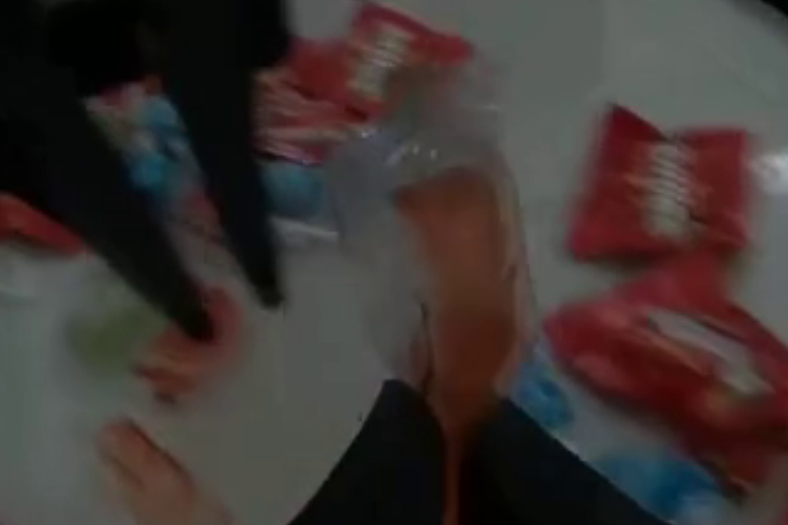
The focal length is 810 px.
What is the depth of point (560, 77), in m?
0.406
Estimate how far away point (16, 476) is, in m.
0.276
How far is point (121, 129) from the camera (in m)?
0.388
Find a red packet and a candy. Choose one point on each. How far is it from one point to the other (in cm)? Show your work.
Red packet: at (666, 198), depth ≈ 32.5 cm
Candy: at (661, 343), depth ≈ 27.3 cm
Gap in the image plane ≈ 5.9 cm
Depth gap = 32.5 - 27.3 = 5.2 cm
Total distance = √(gap in the image plane² + depth gap²) = √(5.9² + 5.2²) = 7.9 cm
